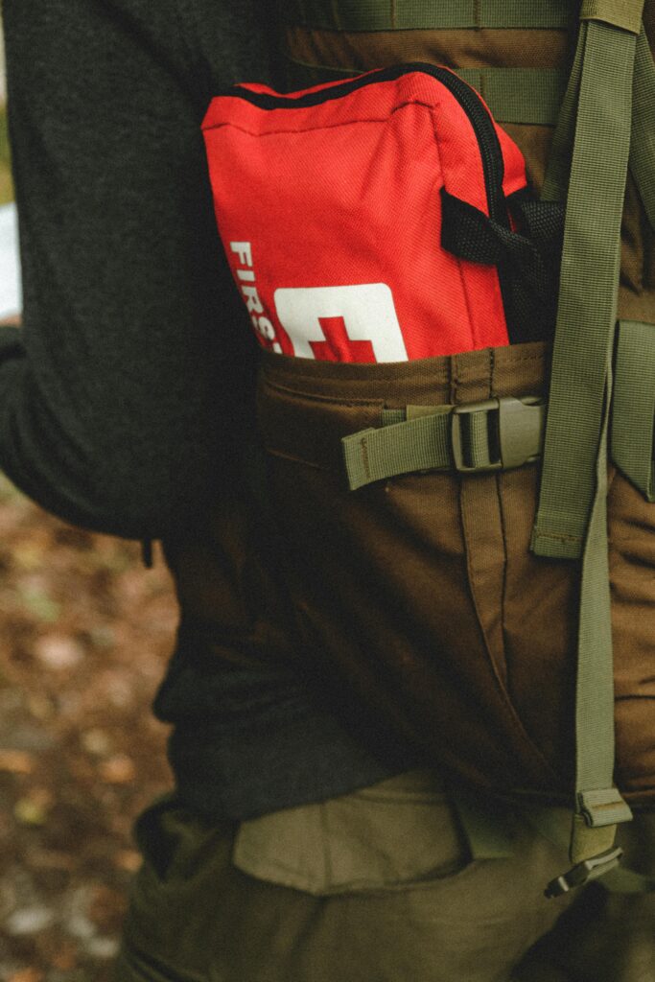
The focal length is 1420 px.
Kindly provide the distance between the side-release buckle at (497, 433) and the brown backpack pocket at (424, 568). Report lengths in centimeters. 7.5 cm
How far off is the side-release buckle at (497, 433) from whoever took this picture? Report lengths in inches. 25.0 in
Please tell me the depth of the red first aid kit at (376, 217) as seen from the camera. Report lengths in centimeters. 61.1 cm
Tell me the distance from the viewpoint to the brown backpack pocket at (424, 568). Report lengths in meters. 0.664 m
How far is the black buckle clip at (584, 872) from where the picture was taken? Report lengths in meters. 0.671 m
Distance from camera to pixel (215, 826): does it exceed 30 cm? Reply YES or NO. YES
